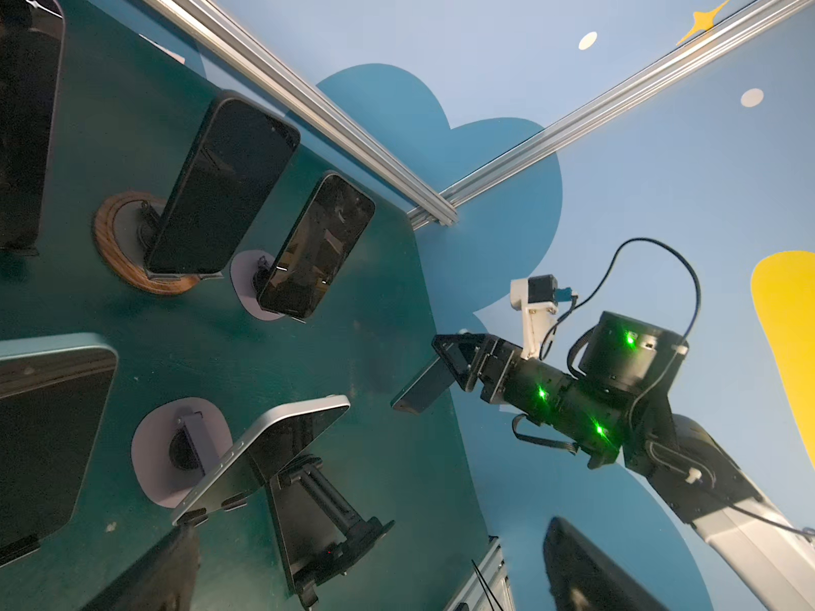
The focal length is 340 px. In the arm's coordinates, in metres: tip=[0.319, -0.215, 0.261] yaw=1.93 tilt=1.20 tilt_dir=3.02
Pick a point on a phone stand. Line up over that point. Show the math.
Phone stand: pixel (181, 440)
Going straight down, the gripper lands at: (83, 544)
Error right in the image ≈ 0.045 m
Error up in the image ≈ 0.072 m
Image right, in the arm's axes = (cos(yaw), sin(yaw)) = (cos(1.93), sin(1.93)) = (-0.352, 0.936)
Image up, in the arm's axes = (-sin(yaw), cos(yaw)) = (-0.936, -0.352)
Move = error right × image right + error up × image up = 0.045 × (-0.352, 0.936) + 0.072 × (-0.936, -0.352) = (-0.083, 0.017) m
Target = tip + move = (0.319, -0.215) + (-0.083, 0.017) = (0.236, -0.198) m
Distance to move = √((-0.083)² + 0.017²) = 0.085 m
Lined up already (within 0.02 m)? 0.085 ≥ 0.02, so no
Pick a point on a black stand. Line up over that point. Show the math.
Black stand: pixel (330, 556)
Going straight down, the gripper lands at: (83, 544)
Error right in the image ≈ 0.217 m
Error up in the image ≈ -0.012 m
Image right, in the arm's axes = (cos(yaw), sin(yaw)) = (cos(1.93), sin(1.93)) = (-0.352, 0.936)
Image up, in the arm's axes = (-sin(yaw), cos(yaw)) = (-0.936, -0.352)
Move = error right × image right + error up × image up = 0.217 × (-0.352, 0.936) + (-0.012) × (-0.936, -0.352) = (-0.065, 0.207) m
Target = tip + move = (0.319, -0.215) + (-0.065, 0.207) = (0.254, -0.008) m
Distance to move = √((-0.065)² + 0.207²) = 0.217 m
Lined up already (within 0.02 m)? 0.217 ≥ 0.02, so no
